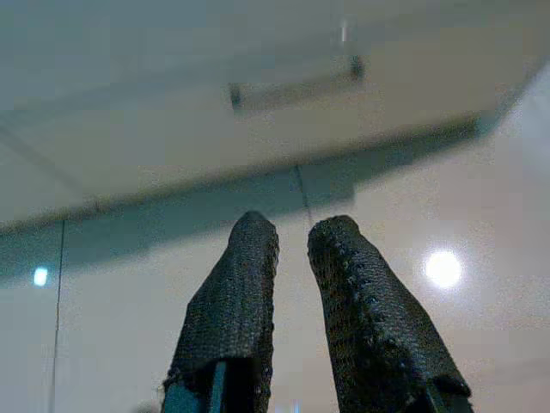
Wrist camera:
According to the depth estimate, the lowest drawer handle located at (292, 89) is 21 inches from the camera.
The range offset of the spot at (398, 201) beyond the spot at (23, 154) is 8 inches.
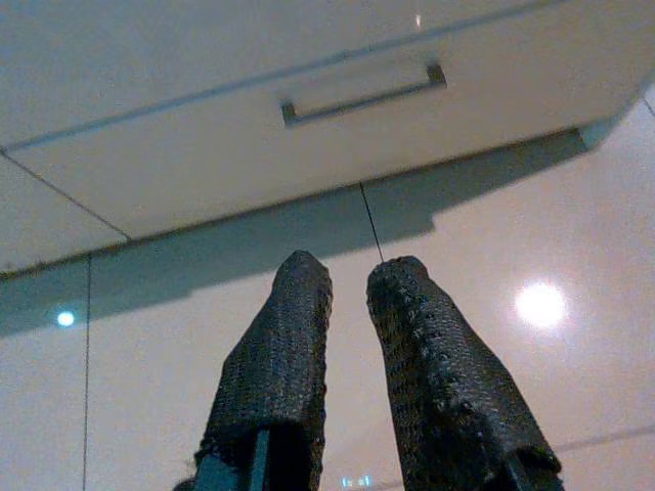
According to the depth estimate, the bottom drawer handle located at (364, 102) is 21 inches from the camera.
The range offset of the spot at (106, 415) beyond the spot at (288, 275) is 25 inches.
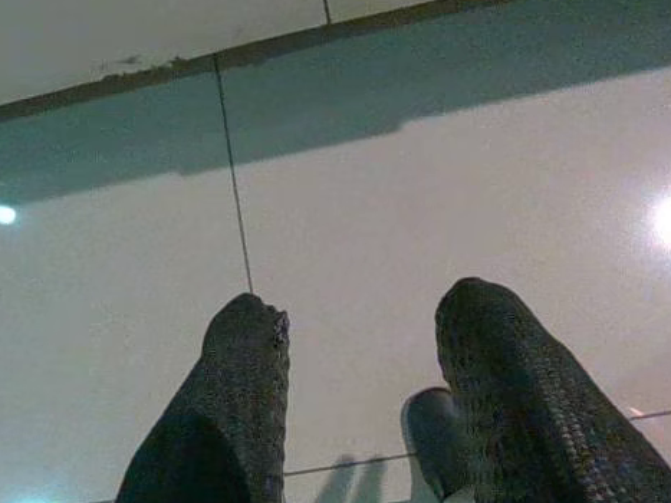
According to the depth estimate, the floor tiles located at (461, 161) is 27 inches from the camera.
